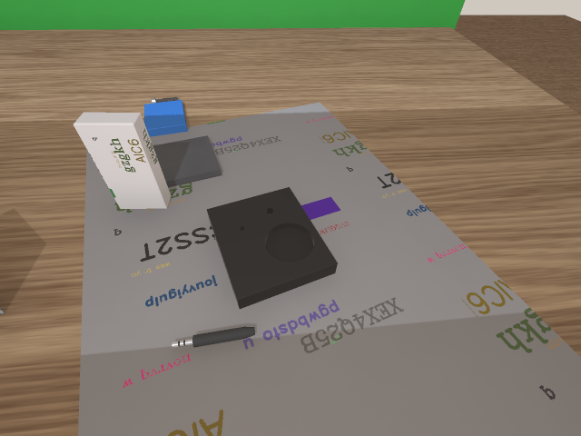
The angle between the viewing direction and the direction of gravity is 43 degrees.
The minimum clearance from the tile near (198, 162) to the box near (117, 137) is 1 cm.
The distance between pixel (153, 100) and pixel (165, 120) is 7 cm.
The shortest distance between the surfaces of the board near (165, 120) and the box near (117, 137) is 11 cm.
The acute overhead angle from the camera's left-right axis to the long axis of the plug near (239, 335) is 10 degrees.
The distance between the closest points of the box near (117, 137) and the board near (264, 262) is 4 cm.
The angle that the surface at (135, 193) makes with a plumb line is 0 degrees.
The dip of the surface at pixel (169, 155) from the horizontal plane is 0 degrees.
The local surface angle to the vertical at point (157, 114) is 90 degrees.
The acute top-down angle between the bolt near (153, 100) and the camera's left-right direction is 16 degrees.
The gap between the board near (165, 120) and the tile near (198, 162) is 3 cm.
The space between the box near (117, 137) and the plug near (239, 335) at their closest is 13 cm.
